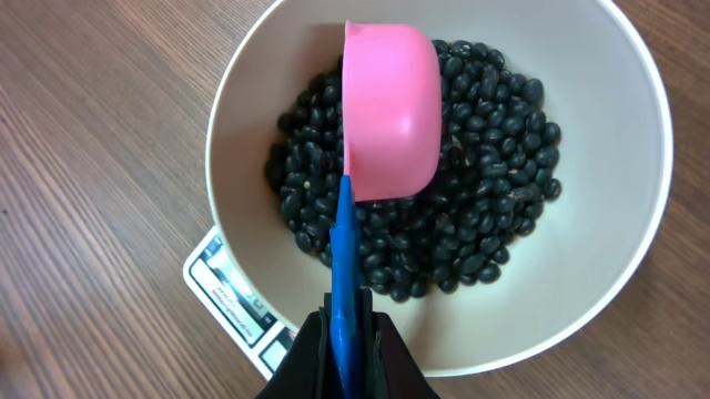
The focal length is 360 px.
Operator: I need the actual distance from the scale at (260,334) to the bean-filled bowl at (504,254), not the on-screen one.
Robot: roughly 0.150 m
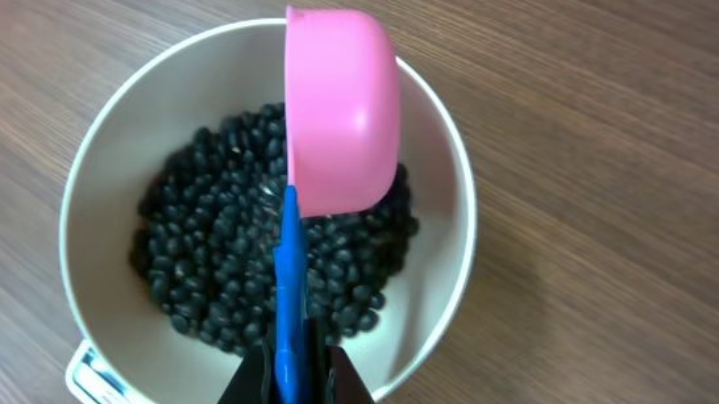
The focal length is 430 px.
Operator: I need the actual distance from the pink scoop at (340,66) to the bean-filled bowl at (177,180), not the on-screen one.
Robot: roughly 0.124 m
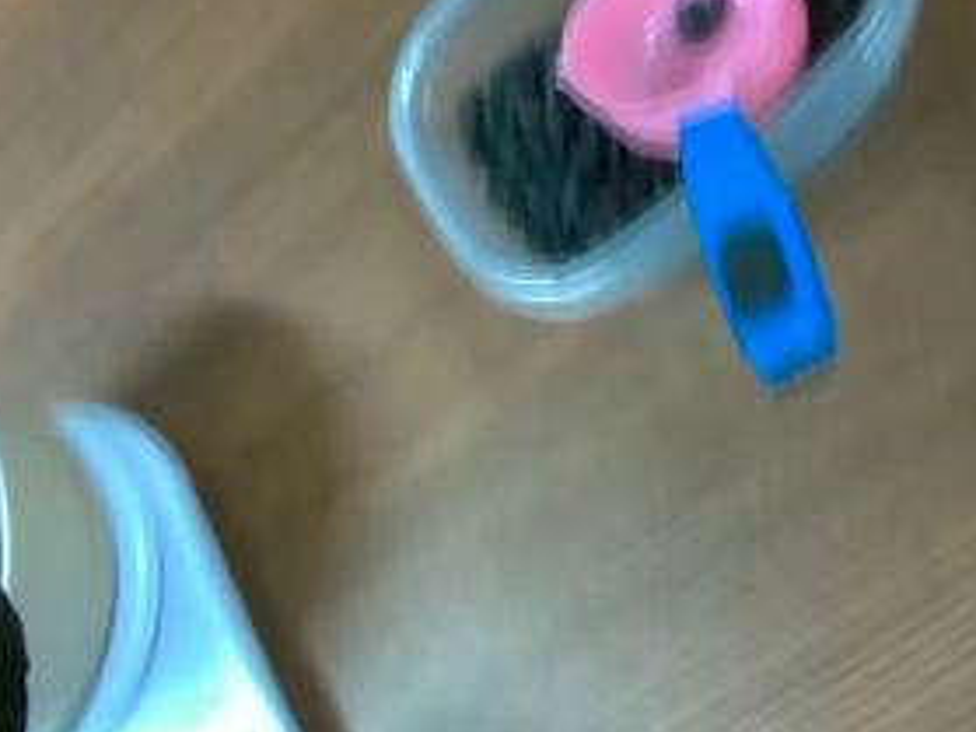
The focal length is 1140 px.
Operator: I need the actual distance from the blue handle at (753,243) to the pink scoop at (683,26), not the on-screen one.
Robot: roughly 0.108 m
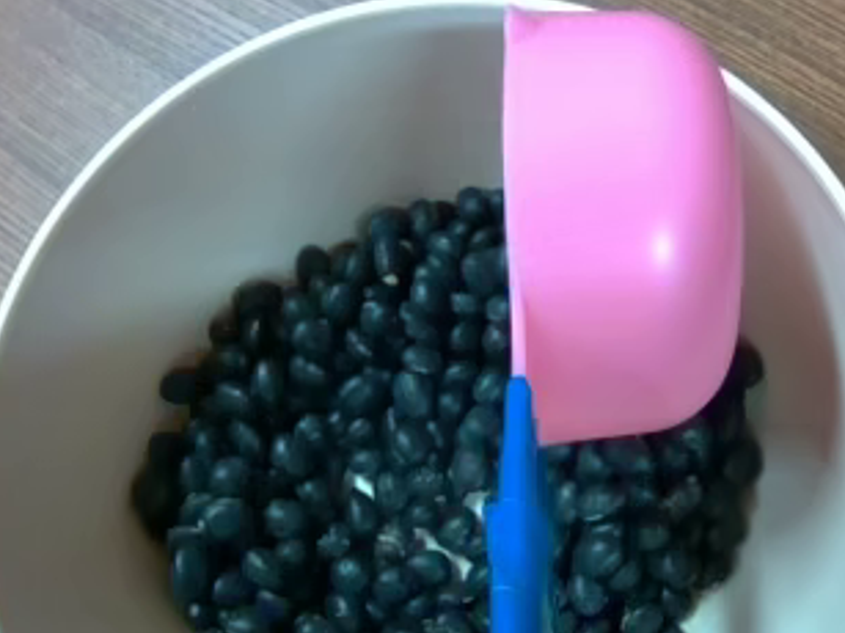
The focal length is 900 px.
Operator: I need the actual distance from the pink scoop at (623,185) to the bean-filled bowl at (232,433), not the on-screen one.
Robot: roughly 0.119 m
